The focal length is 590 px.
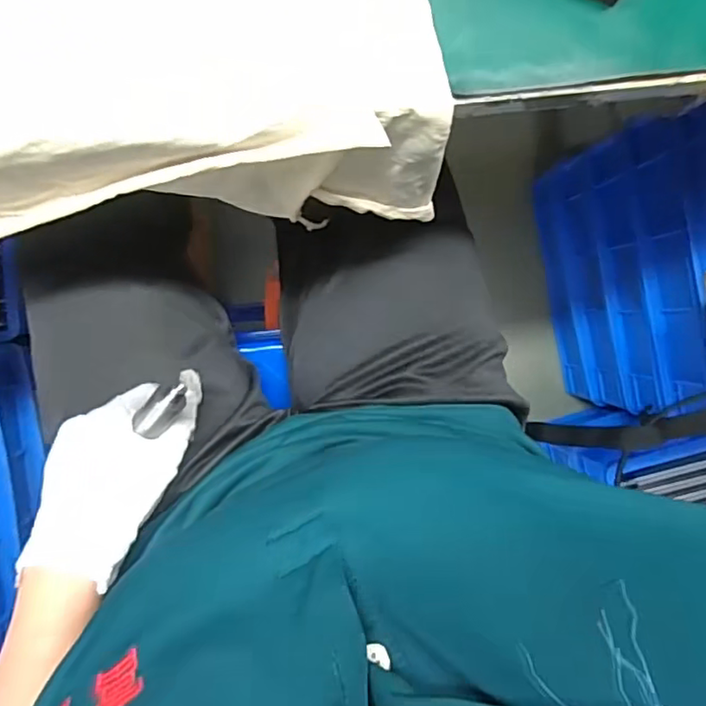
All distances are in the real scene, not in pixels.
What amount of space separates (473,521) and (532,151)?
3.161 ft

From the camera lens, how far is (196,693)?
0.196m

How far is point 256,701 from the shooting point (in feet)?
0.630

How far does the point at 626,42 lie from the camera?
29.1 cm

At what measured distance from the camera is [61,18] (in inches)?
10.65

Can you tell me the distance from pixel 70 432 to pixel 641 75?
0.382m

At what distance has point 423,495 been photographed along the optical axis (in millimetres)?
228

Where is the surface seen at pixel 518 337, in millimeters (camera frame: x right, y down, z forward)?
(324, -33, 1127)

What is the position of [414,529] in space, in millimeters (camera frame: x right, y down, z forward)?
(23, 64, 219)

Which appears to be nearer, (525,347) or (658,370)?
(658,370)

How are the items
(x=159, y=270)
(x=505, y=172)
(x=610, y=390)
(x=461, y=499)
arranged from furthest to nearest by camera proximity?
1. (x=505, y=172)
2. (x=610, y=390)
3. (x=159, y=270)
4. (x=461, y=499)

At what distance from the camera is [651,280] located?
0.745 metres

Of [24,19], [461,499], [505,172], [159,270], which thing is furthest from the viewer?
[505,172]

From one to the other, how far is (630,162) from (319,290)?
482 millimetres

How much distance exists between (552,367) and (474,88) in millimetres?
876

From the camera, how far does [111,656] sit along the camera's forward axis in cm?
21.3

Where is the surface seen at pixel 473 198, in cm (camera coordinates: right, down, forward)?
(22.7, -29.2, 107.7)

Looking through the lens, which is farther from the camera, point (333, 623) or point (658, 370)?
point (658, 370)

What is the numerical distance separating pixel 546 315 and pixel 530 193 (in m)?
0.228

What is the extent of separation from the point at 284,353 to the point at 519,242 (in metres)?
0.697

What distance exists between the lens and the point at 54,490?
0.372 meters

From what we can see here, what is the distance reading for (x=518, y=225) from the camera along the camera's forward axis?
3.551 ft

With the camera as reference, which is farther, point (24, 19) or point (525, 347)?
point (525, 347)
